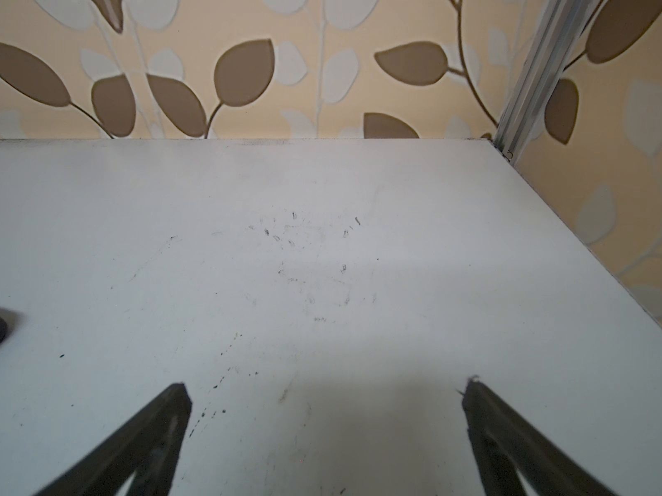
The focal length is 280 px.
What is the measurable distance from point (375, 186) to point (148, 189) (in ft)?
0.940

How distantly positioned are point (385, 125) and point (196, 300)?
1.290 ft

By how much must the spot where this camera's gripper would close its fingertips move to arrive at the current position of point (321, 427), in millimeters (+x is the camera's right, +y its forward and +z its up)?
(-3, 76, -54)

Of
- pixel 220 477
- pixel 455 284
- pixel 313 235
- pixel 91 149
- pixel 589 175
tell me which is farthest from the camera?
pixel 91 149

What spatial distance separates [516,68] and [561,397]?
0.434 m

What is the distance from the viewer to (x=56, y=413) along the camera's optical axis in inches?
6.85

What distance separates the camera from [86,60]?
0.402 metres

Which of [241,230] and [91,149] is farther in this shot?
[91,149]

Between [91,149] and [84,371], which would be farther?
[91,149]

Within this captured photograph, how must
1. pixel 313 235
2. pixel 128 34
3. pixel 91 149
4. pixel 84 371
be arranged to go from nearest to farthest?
1. pixel 84 371
2. pixel 313 235
3. pixel 128 34
4. pixel 91 149

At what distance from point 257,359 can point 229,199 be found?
19.8 cm

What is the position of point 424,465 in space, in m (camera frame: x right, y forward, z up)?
(0.052, 0.160, -0.115)

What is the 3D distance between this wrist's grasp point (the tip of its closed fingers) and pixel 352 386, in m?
0.102

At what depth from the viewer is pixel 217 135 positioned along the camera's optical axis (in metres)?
0.477

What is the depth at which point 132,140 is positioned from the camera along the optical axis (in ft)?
1.443

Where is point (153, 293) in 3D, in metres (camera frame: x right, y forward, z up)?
(-0.153, 0.237, -0.037)

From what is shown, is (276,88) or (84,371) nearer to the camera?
(84,371)

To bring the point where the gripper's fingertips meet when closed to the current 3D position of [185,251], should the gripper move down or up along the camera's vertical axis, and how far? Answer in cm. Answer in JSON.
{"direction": "up", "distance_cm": 4.5}

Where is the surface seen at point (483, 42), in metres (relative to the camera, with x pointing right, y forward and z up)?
(0.217, 0.396, 0.275)

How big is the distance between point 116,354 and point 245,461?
0.401 feet

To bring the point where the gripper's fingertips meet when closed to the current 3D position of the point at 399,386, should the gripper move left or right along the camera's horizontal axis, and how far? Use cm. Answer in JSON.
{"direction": "right", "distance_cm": 4.9}

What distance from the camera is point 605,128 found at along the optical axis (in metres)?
0.334

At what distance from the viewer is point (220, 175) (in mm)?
370

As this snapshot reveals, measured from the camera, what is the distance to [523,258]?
0.887 ft

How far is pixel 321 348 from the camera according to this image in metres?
0.206

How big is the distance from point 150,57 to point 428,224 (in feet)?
1.493

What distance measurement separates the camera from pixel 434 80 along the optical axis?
42.7cm
